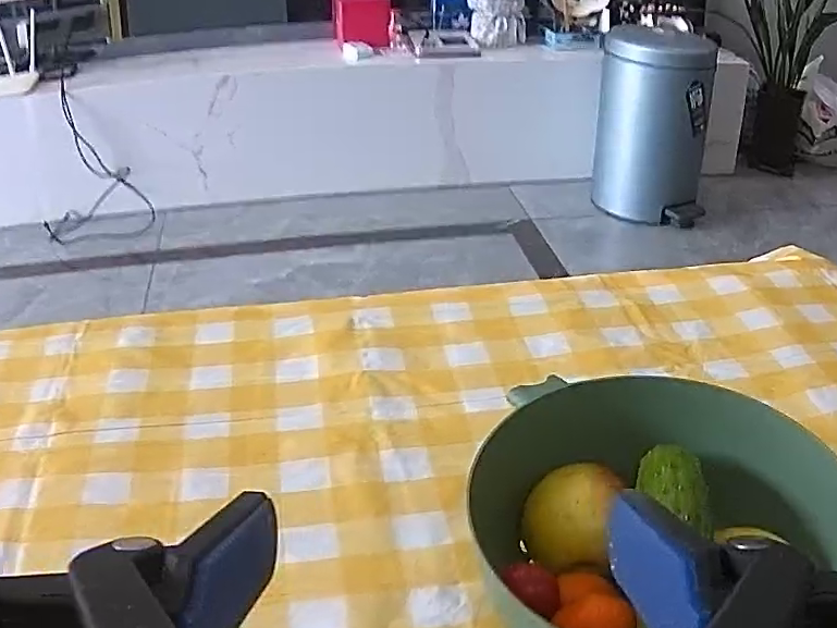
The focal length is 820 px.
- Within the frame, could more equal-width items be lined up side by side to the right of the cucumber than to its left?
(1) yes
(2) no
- 2
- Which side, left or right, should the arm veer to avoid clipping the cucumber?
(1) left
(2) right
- 1
